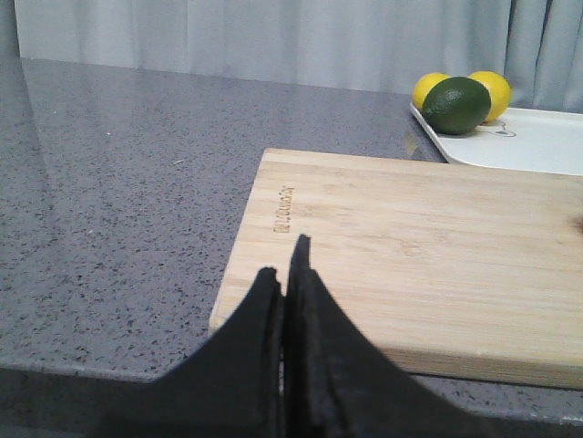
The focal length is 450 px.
Relative to the camera, the spot at [253, 328] sits at a depth of 87 mm.
Along the optical axis, the spot at [506, 25] is offset behind the spot at [185, 192] by 344 mm.
Looking through the camera, the spot at [8, 64] is about 726 mm away.
The spot at [506, 25] lies at a distance from the spot at [253, 328] of about 757 mm.
